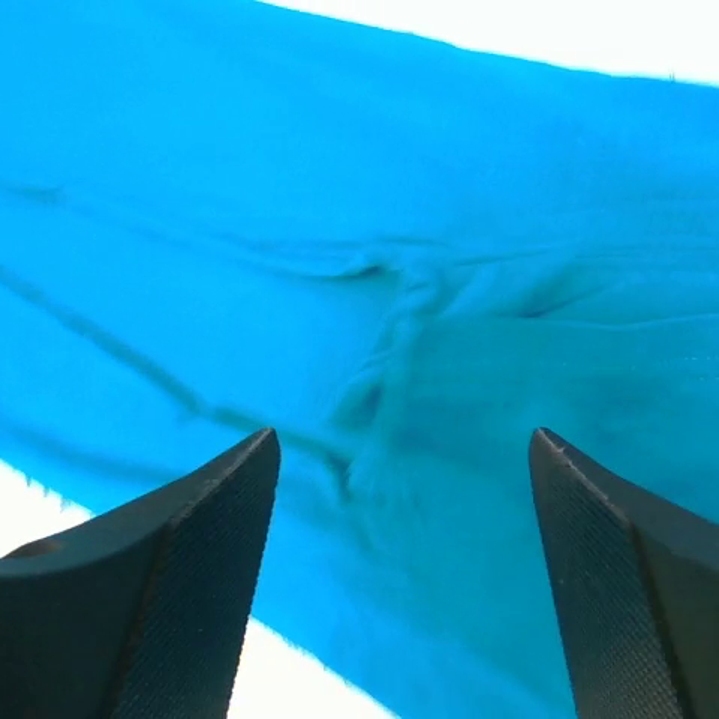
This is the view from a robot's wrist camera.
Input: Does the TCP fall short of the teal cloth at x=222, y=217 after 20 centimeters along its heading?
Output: No
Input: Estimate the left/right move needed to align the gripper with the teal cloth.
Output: Left by 7.8 centimeters
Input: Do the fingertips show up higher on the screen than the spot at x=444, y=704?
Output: Yes
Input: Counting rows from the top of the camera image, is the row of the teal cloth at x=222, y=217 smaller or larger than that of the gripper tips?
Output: Smaller
